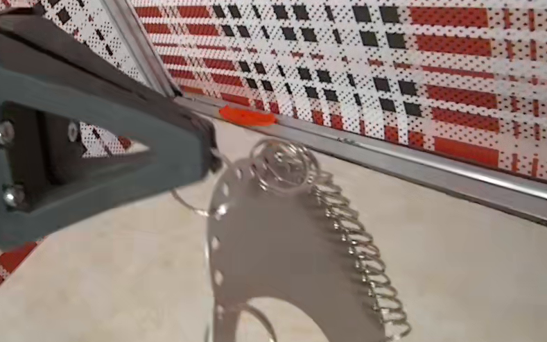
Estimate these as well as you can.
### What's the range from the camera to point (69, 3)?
I'd estimate 72.3 centimeters.

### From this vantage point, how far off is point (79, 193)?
Point (79, 193) sits about 14.0 centimeters away.

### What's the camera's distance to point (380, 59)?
The camera is 59.2 centimeters from point (380, 59).

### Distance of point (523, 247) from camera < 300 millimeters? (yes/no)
no

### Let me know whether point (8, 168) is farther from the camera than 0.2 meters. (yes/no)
no

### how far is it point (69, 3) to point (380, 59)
Best guess: 50.0 centimeters.

